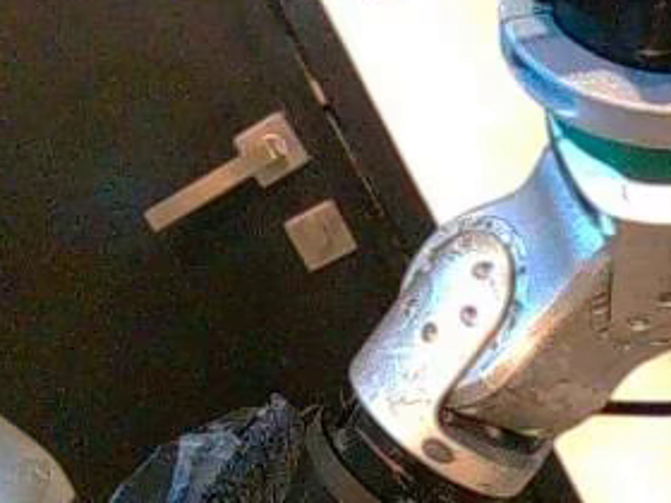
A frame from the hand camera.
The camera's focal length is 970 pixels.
Is pixel column 245, row 427 out past 60 mm from the camera? Return a boolean.
true

Is pixel column 581, row 235 at a shallower depth than pixel column 303, row 257? Return a boolean.
true

Can you see whether pixel column 295, row 94 or pixel column 509, row 257 is farther from the camera? Tell me briefly.
pixel column 295, row 94

What is the Euclidean distance between pixel column 605, row 235 and pixel column 303, row 257? Tell me briefly.
approx 636 mm

Please report the distance between the lens and pixel column 605, row 235. Tell me briefly.
About 189 mm from the camera.

